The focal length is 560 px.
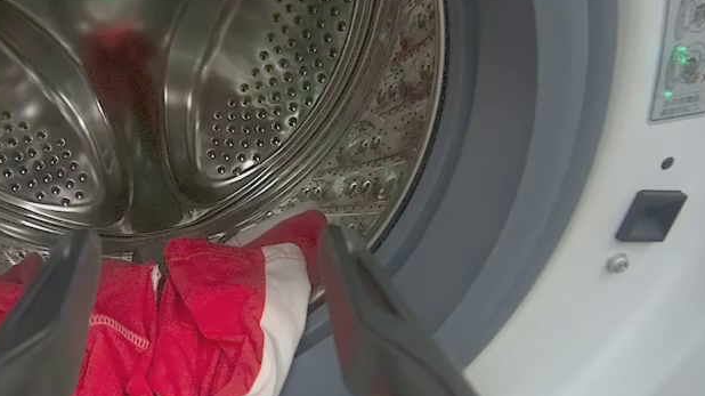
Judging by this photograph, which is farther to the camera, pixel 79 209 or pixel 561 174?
pixel 79 209

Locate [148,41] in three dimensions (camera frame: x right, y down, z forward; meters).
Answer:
(-0.186, -0.147, 0.489)

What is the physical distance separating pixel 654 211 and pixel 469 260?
0.073 m

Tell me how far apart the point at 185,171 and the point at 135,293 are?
26.6 cm

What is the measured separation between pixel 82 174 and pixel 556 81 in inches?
18.80

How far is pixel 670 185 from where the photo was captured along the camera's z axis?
0.248 meters

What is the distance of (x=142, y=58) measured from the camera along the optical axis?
0.493m

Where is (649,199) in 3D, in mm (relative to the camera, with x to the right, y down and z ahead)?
(113, 1, 247)

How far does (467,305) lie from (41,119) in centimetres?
44.6

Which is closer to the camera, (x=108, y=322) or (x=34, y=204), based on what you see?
(x=108, y=322)

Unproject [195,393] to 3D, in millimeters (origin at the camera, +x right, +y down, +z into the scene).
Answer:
(-78, 101, 273)

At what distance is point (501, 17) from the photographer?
0.200 metres

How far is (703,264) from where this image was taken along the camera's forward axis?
267 mm

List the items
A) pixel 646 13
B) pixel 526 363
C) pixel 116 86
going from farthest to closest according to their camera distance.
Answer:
1. pixel 116 86
2. pixel 526 363
3. pixel 646 13

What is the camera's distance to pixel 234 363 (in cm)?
28.4

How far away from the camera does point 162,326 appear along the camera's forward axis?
291 mm

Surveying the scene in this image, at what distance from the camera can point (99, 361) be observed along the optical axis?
262mm

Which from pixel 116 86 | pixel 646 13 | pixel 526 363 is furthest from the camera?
pixel 116 86

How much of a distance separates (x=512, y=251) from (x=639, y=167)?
56mm

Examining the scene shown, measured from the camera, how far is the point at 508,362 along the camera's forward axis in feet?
0.900

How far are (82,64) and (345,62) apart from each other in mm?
253

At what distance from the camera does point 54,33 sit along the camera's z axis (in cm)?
46.0
